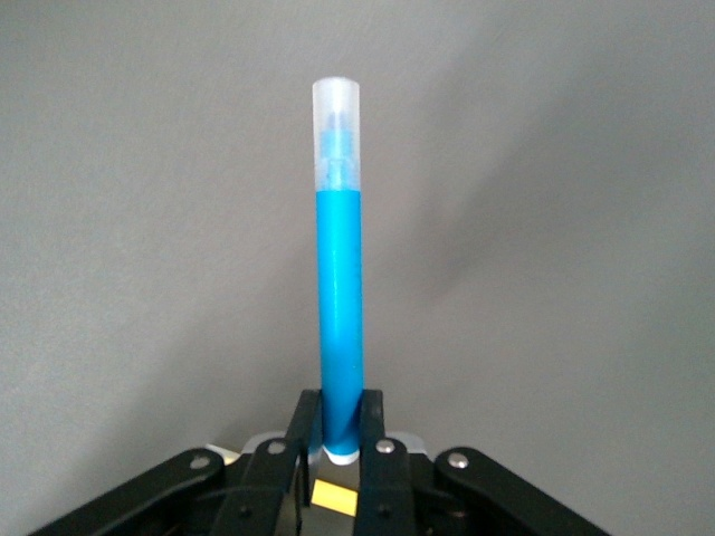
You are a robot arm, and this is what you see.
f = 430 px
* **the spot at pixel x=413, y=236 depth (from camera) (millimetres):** 298
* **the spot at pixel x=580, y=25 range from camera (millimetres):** 289
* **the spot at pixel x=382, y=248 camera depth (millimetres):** 296
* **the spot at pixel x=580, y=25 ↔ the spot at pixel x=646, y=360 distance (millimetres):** 259
